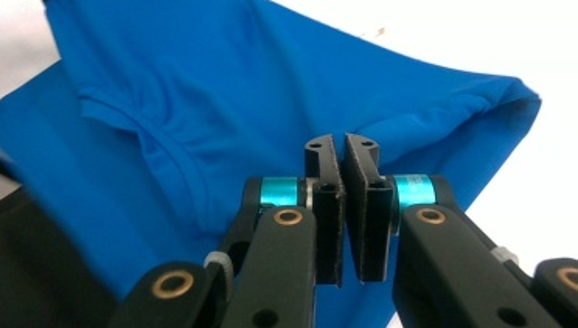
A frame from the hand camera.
**The spot at (216, 132) is it farther from camera than the spot at (327, 0)?**
no

**Tell me the distance from the viewpoint to the spot at (418, 61). Use centimeters. Round it. Don't use digits.**
twenty-three centimetres

**Let me know the depth of the spot at (97, 0). Use centimeters. Round it. Don't use digits.**
twenty-six centimetres

**Can you tell me which is farther away, the spot at (330, 308) or the spot at (434, 308)?**
the spot at (330, 308)

**Say how far the spot at (216, 132) is from the spot at (327, 0). Use centimeters. Round it. Don't use digits.**
seventeen centimetres

